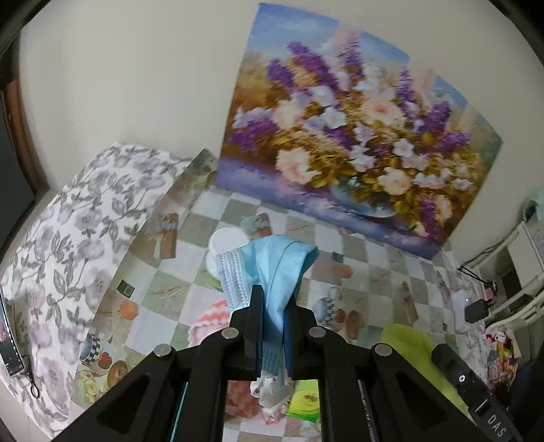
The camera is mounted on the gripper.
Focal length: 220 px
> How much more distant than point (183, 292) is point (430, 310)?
roughly 7.1 centimeters
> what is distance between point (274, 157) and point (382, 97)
roughly 23.8 centimeters
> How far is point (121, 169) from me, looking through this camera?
roughly 42.9 centimeters
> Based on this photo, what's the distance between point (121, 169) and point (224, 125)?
roughly 27.8 centimeters
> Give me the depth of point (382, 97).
roughly 30.4 centimeters
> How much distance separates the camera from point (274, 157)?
roughly 40.4 centimeters
